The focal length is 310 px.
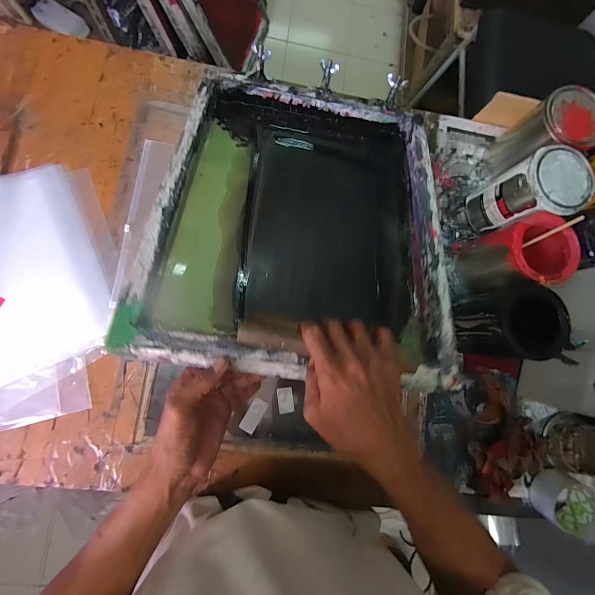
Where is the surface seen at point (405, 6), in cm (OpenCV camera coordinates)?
(46.0, -123.7, 133.1)

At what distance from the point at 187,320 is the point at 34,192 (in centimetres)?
37.0

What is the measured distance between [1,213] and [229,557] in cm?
58.8

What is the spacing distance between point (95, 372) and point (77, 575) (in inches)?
11.33

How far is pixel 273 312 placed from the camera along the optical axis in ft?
1.342

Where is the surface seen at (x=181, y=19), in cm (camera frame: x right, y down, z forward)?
(-42.2, -101.5, 113.9)

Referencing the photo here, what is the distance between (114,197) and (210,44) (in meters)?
1.001

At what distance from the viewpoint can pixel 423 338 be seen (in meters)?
0.414

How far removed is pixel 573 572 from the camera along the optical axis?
0.704 meters

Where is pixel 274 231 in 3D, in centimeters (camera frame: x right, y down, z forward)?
(-3.4, -9.8, 46.3)

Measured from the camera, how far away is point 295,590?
24.3cm

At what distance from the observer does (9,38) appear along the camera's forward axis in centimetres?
53.9

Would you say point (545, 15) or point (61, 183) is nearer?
point (61, 183)

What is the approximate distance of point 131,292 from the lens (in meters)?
0.347

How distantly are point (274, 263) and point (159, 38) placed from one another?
4.473 ft

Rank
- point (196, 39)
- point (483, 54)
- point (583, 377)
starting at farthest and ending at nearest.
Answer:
point (196, 39)
point (483, 54)
point (583, 377)

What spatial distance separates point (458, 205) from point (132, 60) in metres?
0.660

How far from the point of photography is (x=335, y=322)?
32.4cm

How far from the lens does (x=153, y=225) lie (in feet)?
1.266

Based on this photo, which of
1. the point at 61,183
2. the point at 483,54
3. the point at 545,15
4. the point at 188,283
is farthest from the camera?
the point at 545,15

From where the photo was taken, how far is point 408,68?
1305mm

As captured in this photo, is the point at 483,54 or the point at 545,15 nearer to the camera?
the point at 483,54

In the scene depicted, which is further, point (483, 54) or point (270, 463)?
point (483, 54)
